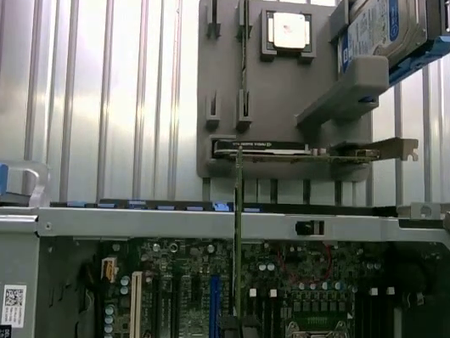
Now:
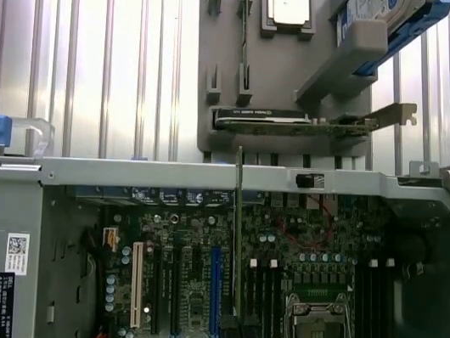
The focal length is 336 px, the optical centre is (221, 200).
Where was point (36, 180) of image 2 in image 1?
[33, 231]
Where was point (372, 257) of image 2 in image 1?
[372, 286]
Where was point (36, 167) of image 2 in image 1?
[33, 218]
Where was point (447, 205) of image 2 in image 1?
[448, 247]
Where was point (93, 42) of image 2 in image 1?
[91, 67]
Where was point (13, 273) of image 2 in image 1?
[9, 326]
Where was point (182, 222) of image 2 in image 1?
[181, 251]
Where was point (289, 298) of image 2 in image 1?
[289, 326]
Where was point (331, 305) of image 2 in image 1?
[331, 333]
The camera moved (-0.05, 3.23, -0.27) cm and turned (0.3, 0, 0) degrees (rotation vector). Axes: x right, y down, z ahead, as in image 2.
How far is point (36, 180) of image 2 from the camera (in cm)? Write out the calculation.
Match in image 1: (33, 231)
Lens distortion: small
With the camera's turn undone = (33, 231) rotated by (-0.3, 0, 0) degrees = (33, 233)
Shift in y = 233 − 180 = 53 px
Pixels from centre = 233 − 200 = 33 px
Depth = (focal length × move down − pixels from centre × move ahead) / shift = (336 × 3.23 − 33 × (-0.27)) / 53 = (1085.28 − (-8.91)) / 53 = 1094.19 / 53 = 20.6 cm
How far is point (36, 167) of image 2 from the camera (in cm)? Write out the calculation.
Match in image 1: (33, 218)
Lens distortion: small
With the camera's turn undone = (33, 218) rotated by (-0.3, 0, 0) degrees = (33, 220)
Shift in y = 220 − 167 = 53 px
Pixels from centre = 220 − 200 = 20 px
Depth = (focal length × move down − pixels from centre × move ahead) / shift = (336 × 3.23 − 20 × (-0.27)) / 53 = (1085.28 − (-5.4)) / 53 = 1090.68 / 53 = 20.6 cm
